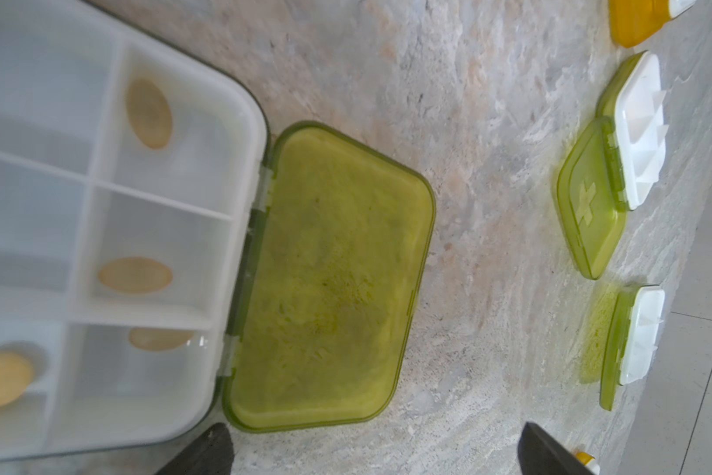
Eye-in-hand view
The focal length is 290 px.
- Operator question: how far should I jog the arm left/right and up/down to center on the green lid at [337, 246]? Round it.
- 0.01 metres to the left; 0.04 metres up
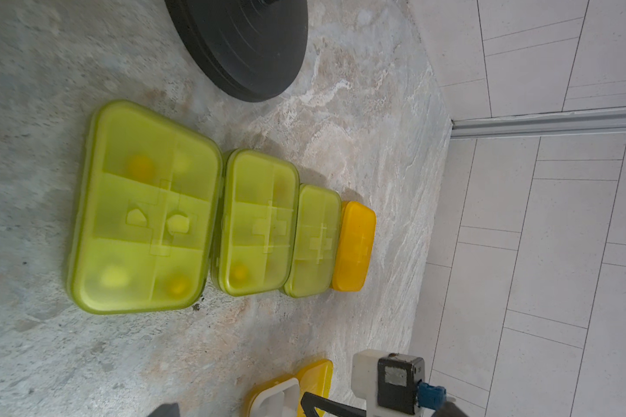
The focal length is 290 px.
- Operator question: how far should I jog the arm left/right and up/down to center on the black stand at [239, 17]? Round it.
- 0.04 metres to the left; 0.12 metres up
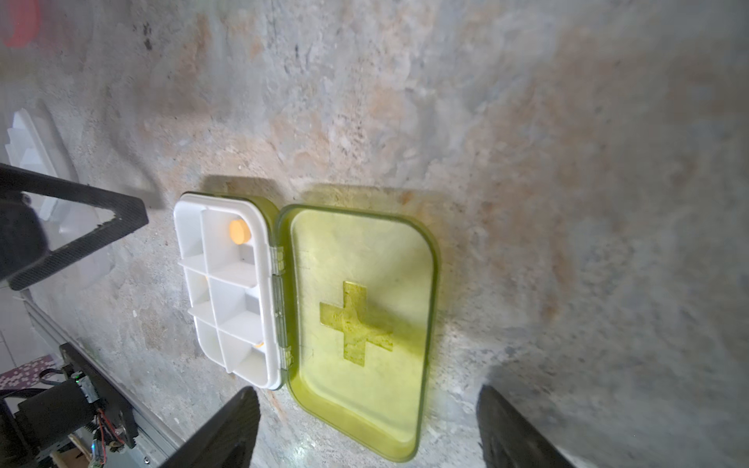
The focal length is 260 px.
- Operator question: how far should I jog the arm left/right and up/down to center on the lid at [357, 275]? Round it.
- 0.00 metres to the left; 0.03 metres up
